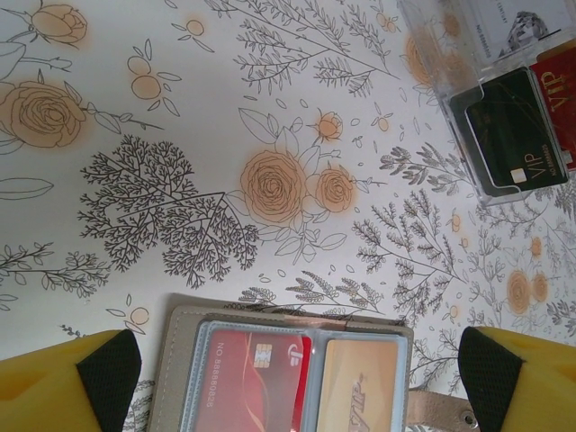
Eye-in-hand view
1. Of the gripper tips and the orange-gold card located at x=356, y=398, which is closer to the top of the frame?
The gripper tips
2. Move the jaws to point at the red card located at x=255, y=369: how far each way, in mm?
Left 19 mm; down 64 mm
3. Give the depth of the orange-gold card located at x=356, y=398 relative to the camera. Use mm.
195 mm
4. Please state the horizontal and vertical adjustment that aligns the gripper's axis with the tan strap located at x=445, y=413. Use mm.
Right 99 mm; down 144 mm
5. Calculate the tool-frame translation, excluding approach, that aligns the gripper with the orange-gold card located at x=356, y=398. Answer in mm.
Right 35 mm; down 105 mm
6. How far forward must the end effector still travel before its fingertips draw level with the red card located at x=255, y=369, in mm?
46 mm
